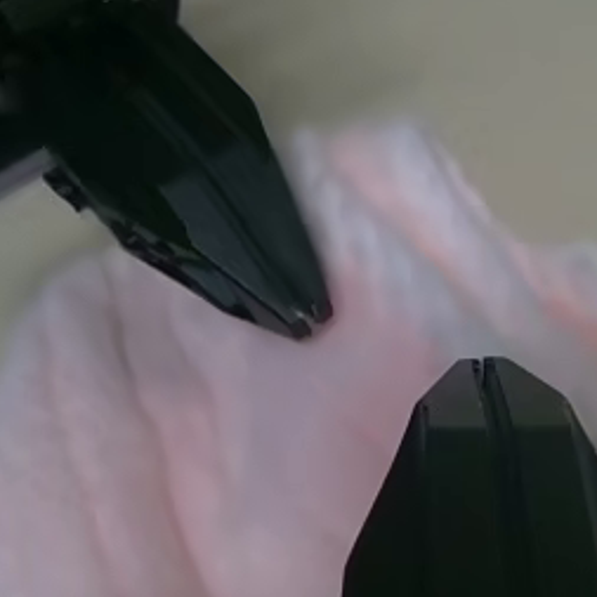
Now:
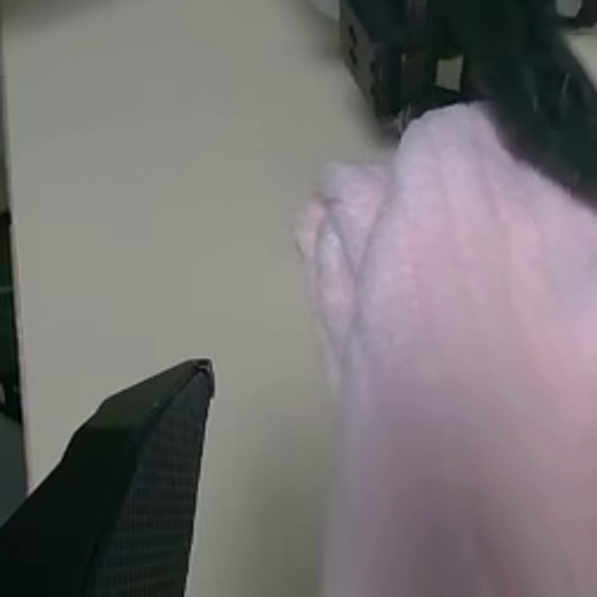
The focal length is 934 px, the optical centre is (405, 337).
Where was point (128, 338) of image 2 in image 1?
out of view
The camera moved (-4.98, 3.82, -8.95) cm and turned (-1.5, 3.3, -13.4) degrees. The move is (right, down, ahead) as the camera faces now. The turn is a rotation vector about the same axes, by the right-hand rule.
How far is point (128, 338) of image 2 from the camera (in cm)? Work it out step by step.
In image 1: out of view, so can't triangulate
Depth by eye: about 25.7 cm
